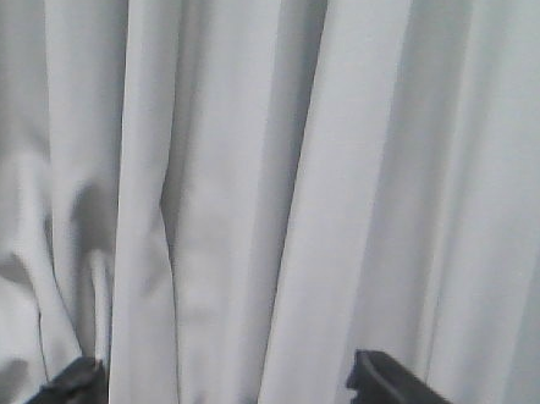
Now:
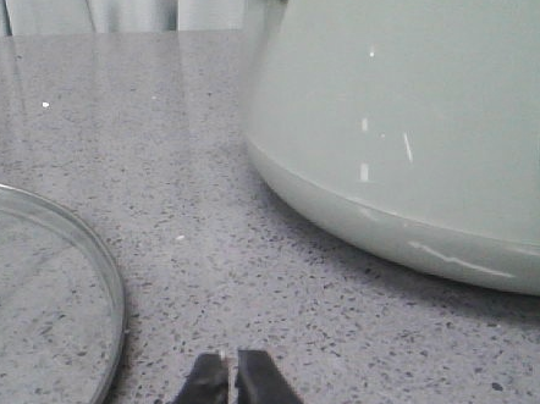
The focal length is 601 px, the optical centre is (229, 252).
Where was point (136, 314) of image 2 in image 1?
out of view
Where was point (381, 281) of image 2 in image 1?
out of view
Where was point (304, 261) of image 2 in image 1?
out of view
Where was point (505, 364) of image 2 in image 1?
out of view
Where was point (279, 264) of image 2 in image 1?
out of view
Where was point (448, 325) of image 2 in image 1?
out of view
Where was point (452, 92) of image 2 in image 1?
out of view
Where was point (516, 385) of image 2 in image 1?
out of view
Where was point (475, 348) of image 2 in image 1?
out of view
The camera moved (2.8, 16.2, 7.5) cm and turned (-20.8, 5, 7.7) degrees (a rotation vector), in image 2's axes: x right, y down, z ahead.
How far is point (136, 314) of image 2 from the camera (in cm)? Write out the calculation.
Same point in image 1: out of view, so can't triangulate
Depth ≈ 22.4 cm
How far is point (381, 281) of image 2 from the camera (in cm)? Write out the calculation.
Same point in image 1: out of view, so can't triangulate
Depth ≈ 24.2 cm
